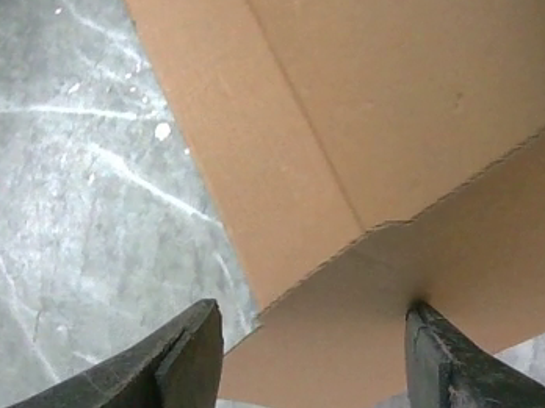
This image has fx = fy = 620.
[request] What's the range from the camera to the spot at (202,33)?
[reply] 30.8 cm or so.
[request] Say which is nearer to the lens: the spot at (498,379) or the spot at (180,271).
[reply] That's the spot at (498,379).
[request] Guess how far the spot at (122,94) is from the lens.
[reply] Its depth is about 30.1 cm.
